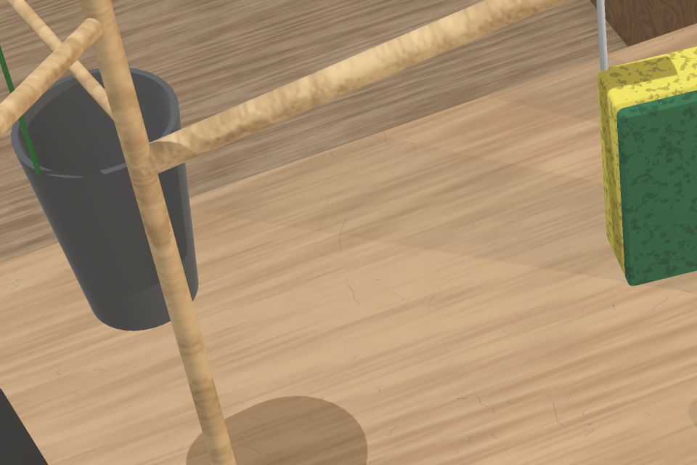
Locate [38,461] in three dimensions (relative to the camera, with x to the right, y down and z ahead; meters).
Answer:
(-0.051, 0.038, 0.320)

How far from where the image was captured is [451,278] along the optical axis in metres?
1.076

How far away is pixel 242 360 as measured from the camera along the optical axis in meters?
1.053

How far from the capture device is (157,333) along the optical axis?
3.532ft

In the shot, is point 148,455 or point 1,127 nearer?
point 1,127

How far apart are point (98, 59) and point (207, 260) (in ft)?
1.404

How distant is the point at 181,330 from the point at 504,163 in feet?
1.300

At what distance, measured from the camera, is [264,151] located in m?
2.317

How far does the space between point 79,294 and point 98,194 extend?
11.12 inches

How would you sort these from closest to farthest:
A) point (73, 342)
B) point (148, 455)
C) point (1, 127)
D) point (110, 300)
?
point (1, 127) < point (110, 300) < point (148, 455) < point (73, 342)

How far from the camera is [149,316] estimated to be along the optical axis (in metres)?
0.899

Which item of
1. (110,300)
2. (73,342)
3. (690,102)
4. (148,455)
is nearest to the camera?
(690,102)

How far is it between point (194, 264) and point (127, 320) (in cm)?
4.1

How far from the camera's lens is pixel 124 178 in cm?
83.1

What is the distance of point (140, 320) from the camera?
0.900 metres

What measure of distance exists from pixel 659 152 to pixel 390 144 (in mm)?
439

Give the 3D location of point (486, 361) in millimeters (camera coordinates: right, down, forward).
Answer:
(73, 68, 1028)

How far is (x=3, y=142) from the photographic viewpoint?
2397mm

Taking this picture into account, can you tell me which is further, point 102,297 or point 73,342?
point 73,342

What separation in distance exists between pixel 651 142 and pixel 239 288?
1.335 feet

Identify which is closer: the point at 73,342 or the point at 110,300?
the point at 110,300

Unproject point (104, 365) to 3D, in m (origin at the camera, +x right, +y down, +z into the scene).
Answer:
(-0.134, 0.073, 1.064)

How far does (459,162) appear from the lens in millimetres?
1146
